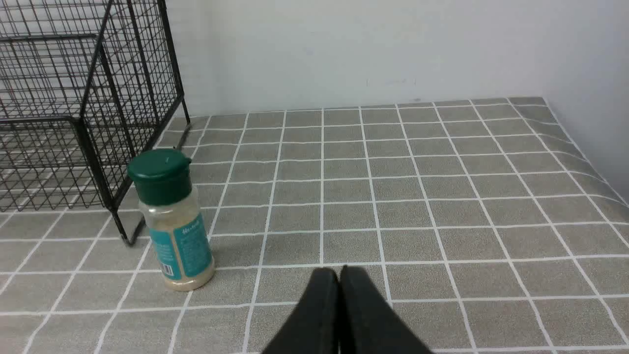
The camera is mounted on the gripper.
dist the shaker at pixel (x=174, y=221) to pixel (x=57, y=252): 0.150 m
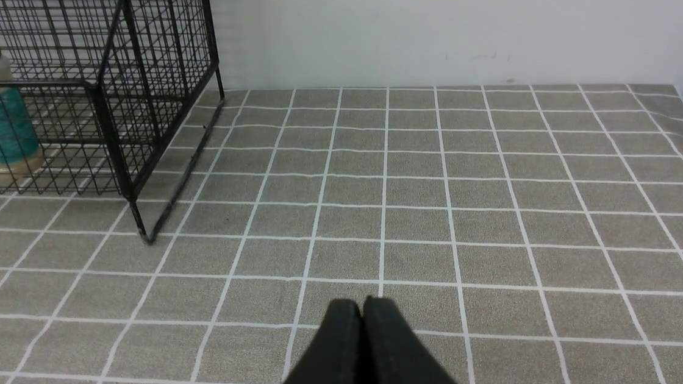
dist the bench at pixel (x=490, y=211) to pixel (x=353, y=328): 0.328 m
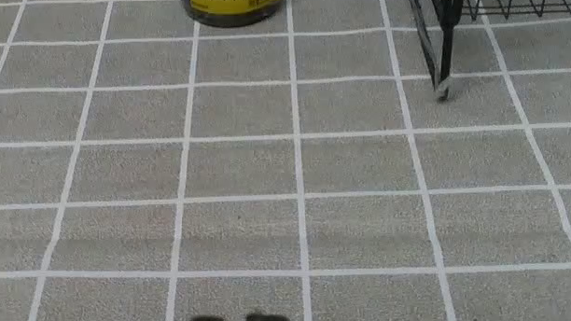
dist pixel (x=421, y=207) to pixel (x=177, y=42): 0.159 m
